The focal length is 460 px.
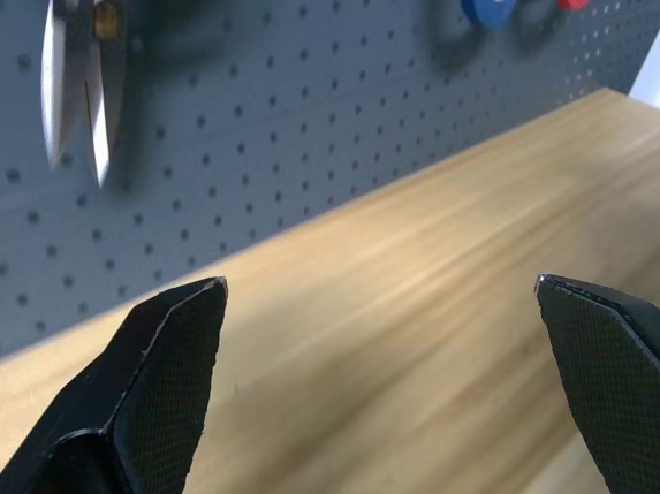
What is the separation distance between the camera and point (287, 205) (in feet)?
1.21

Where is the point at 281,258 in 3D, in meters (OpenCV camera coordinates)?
(-0.038, 0.009, 0.351)

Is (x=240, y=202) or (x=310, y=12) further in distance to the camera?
(x=240, y=202)

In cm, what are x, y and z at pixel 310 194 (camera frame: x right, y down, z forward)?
(-1.6, -4.3, 37.6)

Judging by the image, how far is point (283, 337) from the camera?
0.30 meters

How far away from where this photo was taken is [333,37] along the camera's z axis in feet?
0.98

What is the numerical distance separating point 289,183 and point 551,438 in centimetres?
24.7

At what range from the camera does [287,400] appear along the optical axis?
269 millimetres

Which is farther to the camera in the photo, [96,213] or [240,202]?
[240,202]

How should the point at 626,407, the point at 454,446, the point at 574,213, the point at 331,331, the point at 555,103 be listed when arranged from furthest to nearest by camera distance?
the point at 555,103 → the point at 574,213 → the point at 331,331 → the point at 454,446 → the point at 626,407

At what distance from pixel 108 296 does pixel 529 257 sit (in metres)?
0.31

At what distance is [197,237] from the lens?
1.077 feet

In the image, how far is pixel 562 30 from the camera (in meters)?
0.47

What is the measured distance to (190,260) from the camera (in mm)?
336

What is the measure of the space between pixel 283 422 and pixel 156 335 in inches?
8.15

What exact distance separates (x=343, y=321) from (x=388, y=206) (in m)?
0.13

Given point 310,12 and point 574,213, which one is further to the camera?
point 574,213

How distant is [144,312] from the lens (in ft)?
0.26

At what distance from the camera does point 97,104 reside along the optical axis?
7.98 inches

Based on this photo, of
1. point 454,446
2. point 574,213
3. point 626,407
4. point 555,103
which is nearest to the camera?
point 626,407

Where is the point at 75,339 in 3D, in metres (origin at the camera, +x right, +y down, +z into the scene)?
(-0.163, 0.059, 0.291)

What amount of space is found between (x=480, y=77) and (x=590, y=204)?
15.6 centimetres

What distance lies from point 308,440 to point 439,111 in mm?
309
